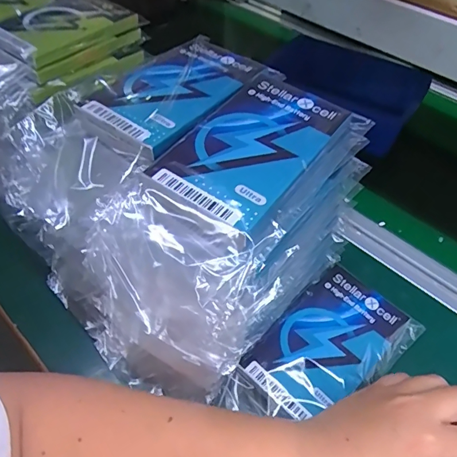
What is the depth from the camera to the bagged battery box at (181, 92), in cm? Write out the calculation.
Edge pixels: (78, 113), (284, 75)
Actual size across the line of sight ≈ 15.6 cm
Size in pixels = sqrt((284 - 78)^2 + (113 - 75)^2) = 209 px
Focal length ≈ 430 px
Distance = focal length * actual size / size in pixels = 430 * 15.6 / 209 = 32.1 cm
